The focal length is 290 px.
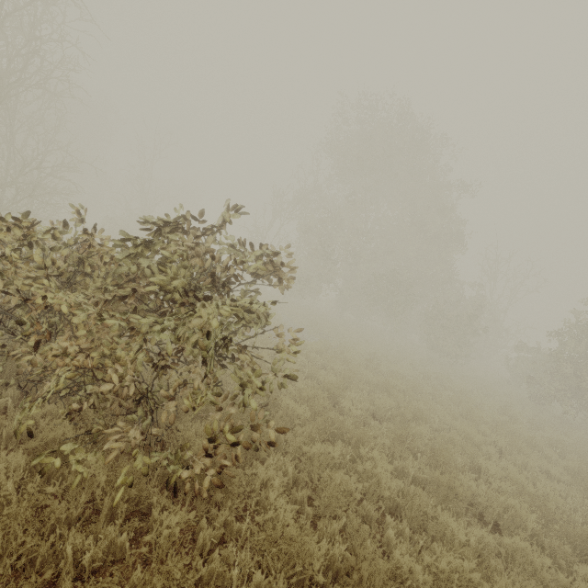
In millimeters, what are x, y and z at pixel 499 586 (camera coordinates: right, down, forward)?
(2370, 3377, 3393)

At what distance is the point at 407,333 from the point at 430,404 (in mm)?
20899

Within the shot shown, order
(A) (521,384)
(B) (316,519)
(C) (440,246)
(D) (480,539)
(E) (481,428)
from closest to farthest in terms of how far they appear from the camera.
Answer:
(B) (316,519)
(D) (480,539)
(E) (481,428)
(A) (521,384)
(C) (440,246)

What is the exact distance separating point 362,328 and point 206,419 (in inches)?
822

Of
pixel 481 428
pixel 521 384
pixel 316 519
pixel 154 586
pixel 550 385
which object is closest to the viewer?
pixel 154 586

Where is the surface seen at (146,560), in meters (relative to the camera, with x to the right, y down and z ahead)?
(-1.51, 2.73, 3.00)

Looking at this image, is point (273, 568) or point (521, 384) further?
point (521, 384)

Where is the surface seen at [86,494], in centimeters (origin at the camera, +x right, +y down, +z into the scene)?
(-222, 215, 315)

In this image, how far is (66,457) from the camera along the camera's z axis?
3783 millimetres

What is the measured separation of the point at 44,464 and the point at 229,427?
2.11 metres

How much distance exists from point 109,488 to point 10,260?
8.76 feet

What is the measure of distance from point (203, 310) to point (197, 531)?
2604 millimetres

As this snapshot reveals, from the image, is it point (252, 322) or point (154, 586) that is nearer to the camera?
point (154, 586)

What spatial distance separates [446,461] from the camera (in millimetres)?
6113

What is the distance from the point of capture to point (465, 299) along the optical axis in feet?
79.8

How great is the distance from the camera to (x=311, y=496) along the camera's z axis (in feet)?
15.2

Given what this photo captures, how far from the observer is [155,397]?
4160 millimetres

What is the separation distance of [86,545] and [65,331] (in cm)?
257

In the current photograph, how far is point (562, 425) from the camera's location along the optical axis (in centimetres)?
1409

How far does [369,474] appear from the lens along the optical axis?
5.00 m

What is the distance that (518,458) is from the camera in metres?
7.85

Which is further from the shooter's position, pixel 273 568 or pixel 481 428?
pixel 481 428

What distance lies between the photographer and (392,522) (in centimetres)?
440
